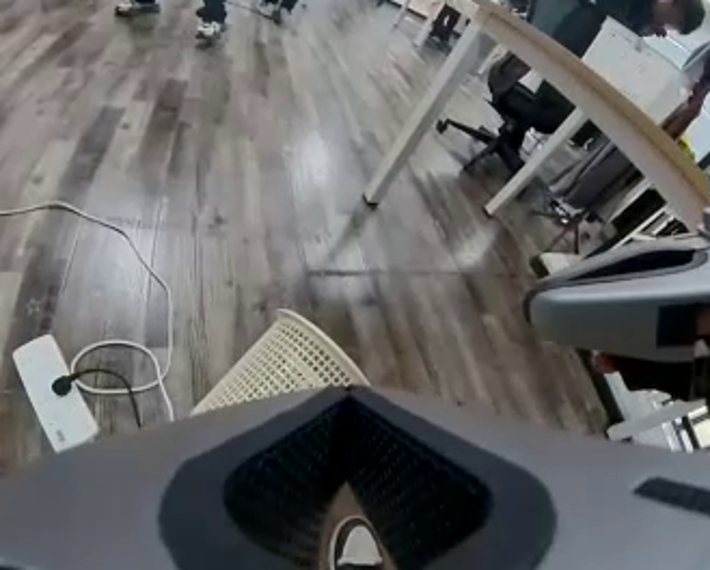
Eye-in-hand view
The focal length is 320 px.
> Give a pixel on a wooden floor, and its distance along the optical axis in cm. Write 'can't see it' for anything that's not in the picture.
column 89, row 180, 72 cm
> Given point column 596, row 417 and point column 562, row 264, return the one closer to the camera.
Point column 596, row 417 is nearer.
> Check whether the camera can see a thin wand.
Nope
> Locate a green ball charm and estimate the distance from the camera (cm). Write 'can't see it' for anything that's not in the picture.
can't see it
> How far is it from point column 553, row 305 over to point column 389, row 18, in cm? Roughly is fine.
The distance is about 501 cm.
